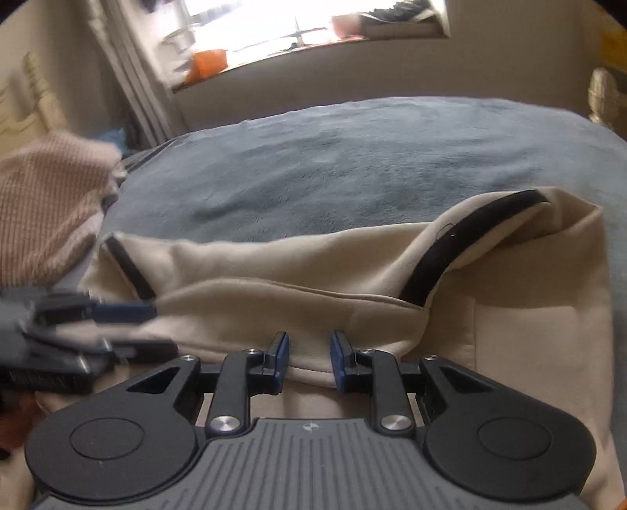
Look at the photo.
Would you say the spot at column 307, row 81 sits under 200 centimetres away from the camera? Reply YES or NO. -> YES
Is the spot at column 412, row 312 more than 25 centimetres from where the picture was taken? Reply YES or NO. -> NO
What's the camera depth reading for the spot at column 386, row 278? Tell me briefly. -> Roughly 16.3 centimetres.
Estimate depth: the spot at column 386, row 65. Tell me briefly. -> Its depth is about 97.6 centimetres.
